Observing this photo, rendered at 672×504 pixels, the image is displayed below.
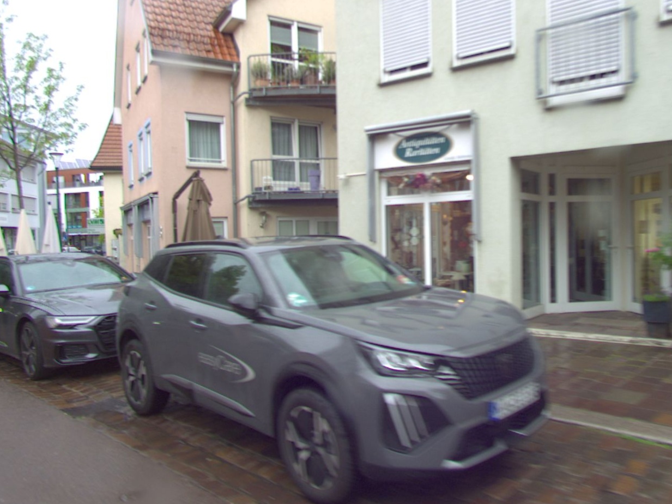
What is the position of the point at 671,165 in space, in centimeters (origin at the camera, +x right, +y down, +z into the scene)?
(478, -120, 727)

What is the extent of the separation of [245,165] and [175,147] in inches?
72.9

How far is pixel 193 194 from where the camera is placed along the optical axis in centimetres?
1539

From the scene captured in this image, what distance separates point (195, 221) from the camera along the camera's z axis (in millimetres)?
13199

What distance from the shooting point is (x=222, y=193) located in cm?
1568

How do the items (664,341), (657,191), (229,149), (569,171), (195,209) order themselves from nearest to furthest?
1. (664,341)
2. (657,191)
3. (569,171)
4. (195,209)
5. (229,149)

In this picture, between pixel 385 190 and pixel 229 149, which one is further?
pixel 229 149

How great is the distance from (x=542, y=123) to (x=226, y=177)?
10564 mm

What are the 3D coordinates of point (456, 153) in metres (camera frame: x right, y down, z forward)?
(1.77, -1.39, 7.76)

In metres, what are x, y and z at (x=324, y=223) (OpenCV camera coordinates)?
(-0.32, -0.83, 16.61)

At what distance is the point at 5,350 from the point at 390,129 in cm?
597

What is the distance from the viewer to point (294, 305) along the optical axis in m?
5.80

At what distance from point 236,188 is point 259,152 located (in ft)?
3.99

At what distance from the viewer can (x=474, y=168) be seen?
745 centimetres

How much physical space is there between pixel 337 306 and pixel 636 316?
17.9ft

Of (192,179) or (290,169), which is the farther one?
(290,169)

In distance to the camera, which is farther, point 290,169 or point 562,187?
point 290,169

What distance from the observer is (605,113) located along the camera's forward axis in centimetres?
640

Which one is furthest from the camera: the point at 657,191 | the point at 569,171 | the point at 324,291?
the point at 569,171

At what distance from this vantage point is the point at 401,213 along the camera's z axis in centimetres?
1044

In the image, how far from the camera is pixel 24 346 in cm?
704

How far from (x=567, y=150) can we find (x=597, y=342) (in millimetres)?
3551

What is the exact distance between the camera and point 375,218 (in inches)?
344
